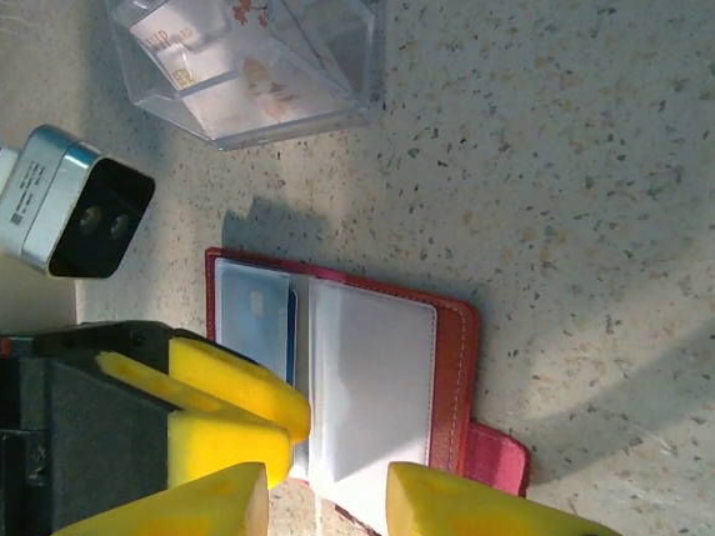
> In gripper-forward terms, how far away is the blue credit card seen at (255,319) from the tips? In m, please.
0.127
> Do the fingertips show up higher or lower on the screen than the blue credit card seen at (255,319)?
lower
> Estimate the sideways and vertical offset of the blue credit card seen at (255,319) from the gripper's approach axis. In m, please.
left: 0.031, then down: 0.032
